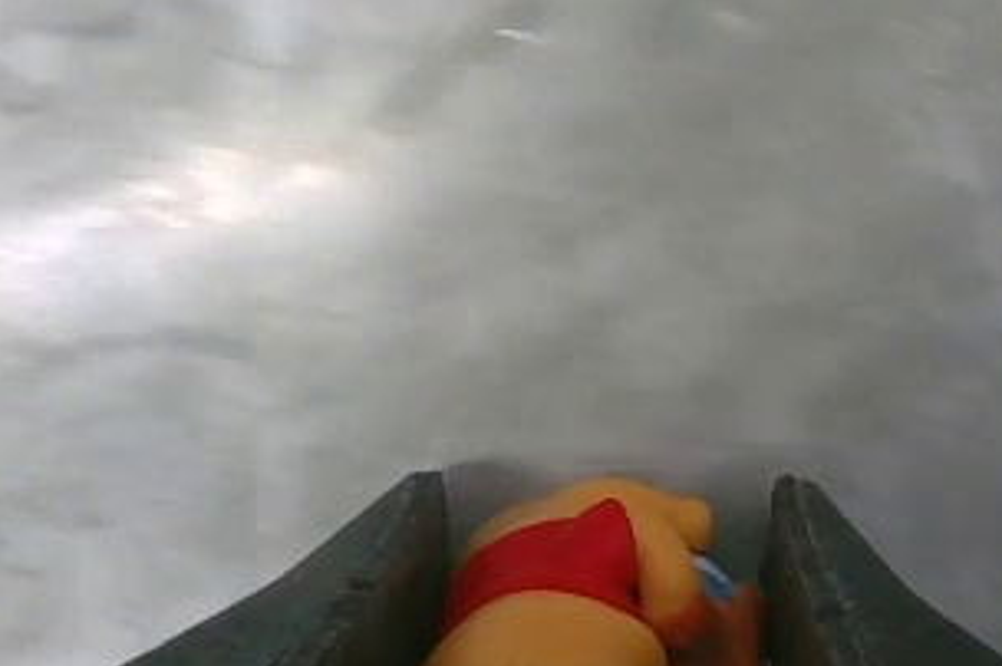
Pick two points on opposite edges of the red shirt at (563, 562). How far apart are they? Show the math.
Actual size ≈ 1.8 cm
Edge pixels: (459, 570), (636, 558)
Size in the image = sqrt((636 - 459)^2 + (570 - 558)^2) = 177 px
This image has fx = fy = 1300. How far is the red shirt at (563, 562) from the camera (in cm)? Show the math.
Distance = focal length * actual size / size in the image = 1300 * 1.8 / 177 = 13.2 cm
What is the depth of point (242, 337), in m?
0.151
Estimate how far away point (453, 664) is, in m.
0.114
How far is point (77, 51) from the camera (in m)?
0.148
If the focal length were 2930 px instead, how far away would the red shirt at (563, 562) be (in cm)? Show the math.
Distance = focal length * actual size / size in the image = 2930 * 1.8 / 177 = 29.8 cm
